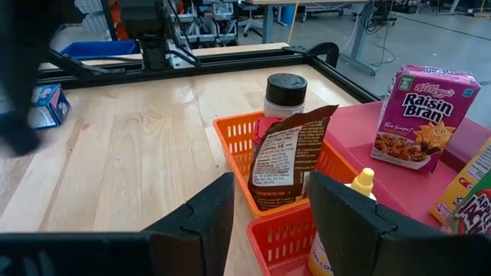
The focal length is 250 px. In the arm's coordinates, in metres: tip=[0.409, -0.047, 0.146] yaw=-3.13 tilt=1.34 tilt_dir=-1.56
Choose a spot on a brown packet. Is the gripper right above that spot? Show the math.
Brown packet: pixel (287, 153)
Spot straight below the gripper: below the image
Gap right in the image ≈ 0.025 m
Gap up in the image ≈ 0.097 m
Image right, in the arm's axes = (cos(yaw), sin(yaw)) = (cos(-3.13), sin(-3.13)) = (-1.000, -0.012)
Image up, in the arm's axes = (-sin(yaw), cos(yaw)) = (0.012, -1.000)
Move = gap right × image right + gap up × image up = 0.025 × (-1.000, -0.012) + 0.097 × (0.012, -1.000) = (-0.024, -0.097) m
Goal = tip + move = (0.409, -0.047) + (-0.024, -0.097) = (0.385, -0.144) m
Length of the move = √((-0.024)² + (-0.097)²) = 0.100 m
Lined up (within 0.02 m)? 0.100 ≥ 0.02, so no
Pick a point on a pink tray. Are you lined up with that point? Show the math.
Pink tray: pixel (408, 190)
Spot straight below the gripper: below the image
Gap right in the image ≈ 0.182 m
Gap up in the image ≈ 0.130 m
Image right, in the arm's axes = (cos(yaw), sin(yaw)) = (cos(-3.13), sin(-3.13)) = (-1.000, -0.012)
Image up, in the arm's axes = (-sin(yaw), cos(yaw)) = (0.012, -1.000)
Move = gap right × image right + gap up × image up = 0.182 × (-1.000, -0.012) + 0.130 × (0.012, -1.000) = (-0.180, -0.132) m
Goal = tip + move = (0.409, -0.047) + (-0.180, -0.132) = (0.229, -0.179) m
Length of the move = √((-0.180)² + (-0.132)²) = 0.223 m
Lined up (within 0.02 m)? 0.223 ≥ 0.02, so no
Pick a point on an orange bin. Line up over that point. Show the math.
Orange bin: pixel (234, 127)
Spot straight below the gripper: below the image
Gap right in the image ≈ -0.028 m
Gap up in the image ≈ 0.195 m
Image right, in the arm's axes = (cos(yaw), sin(yaw)) = (cos(-3.13), sin(-3.13)) = (-1.000, -0.012)
Image up, in the arm's axes = (-sin(yaw), cos(yaw)) = (0.012, -1.000)
Move = gap right × image right + gap up × image up = -0.028 × (-1.000, -0.012) + 0.195 × (0.012, -1.000) = (0.030, -0.195) m
Goal = tip + move = (0.409, -0.047) + (0.030, -0.195) = (0.439, -0.242) m
Length of the move = √(0.030² + (-0.195)²) = 0.197 m
Lined up already (within 0.02 m)? 0.197 ≥ 0.02, so no
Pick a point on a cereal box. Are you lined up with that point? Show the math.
Cereal box: pixel (432, 92)
Spot straight below the gripper: below the image
Gap right in the image ≈ 0.189 m
Gap up in the image ≈ 0.167 m
Image right, in the arm's axes = (cos(yaw), sin(yaw)) = (cos(-3.13), sin(-3.13)) = (-1.000, -0.012)
Image up, in the arm's axes = (-sin(yaw), cos(yaw)) = (0.012, -1.000)
Move = gap right × image right + gap up × image up = 0.189 × (-1.000, -0.012) + 0.167 × (0.012, -1.000) = (-0.187, -0.169) m
Goal = tip + move = (0.409, -0.047) + (-0.187, -0.169) = (0.222, -0.216) m
Length of the move = √((-0.187)² + (-0.169)²) = 0.252 m
Lined up (within 0.02 m)? 0.252 ≥ 0.02, so no
